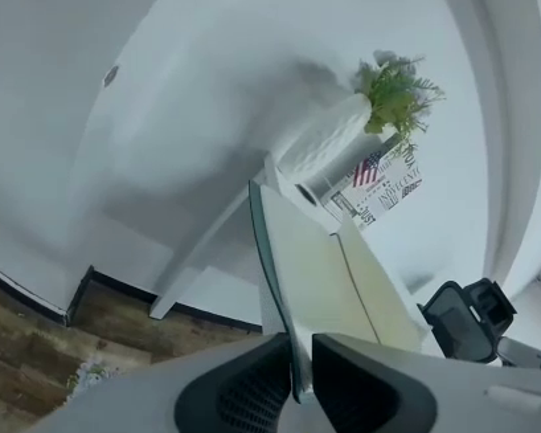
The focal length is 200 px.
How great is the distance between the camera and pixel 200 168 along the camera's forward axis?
0.456 m

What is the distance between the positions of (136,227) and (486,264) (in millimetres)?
2121

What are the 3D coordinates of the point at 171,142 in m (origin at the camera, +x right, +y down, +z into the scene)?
(-0.216, -0.161, 0.413)

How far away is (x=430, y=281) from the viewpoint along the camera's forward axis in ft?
3.153

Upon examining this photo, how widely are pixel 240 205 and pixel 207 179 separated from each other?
0.335 ft

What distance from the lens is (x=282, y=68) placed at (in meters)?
0.348

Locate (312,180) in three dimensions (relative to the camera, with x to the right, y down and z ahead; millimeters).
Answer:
(104, -90, 488)

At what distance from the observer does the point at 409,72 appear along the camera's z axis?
232 millimetres

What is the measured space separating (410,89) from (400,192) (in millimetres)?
302

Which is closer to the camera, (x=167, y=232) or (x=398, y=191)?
(x=398, y=191)

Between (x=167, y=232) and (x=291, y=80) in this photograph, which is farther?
(x=167, y=232)

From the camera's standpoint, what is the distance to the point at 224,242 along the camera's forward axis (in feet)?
1.907

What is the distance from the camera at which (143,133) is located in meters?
0.392

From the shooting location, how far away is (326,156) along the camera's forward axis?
1.140ft

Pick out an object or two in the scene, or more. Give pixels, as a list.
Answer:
- pages (340, 288)
- cover (267, 258)

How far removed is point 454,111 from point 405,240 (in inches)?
19.55

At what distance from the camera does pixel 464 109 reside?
1.250 ft

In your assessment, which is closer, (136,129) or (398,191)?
(136,129)
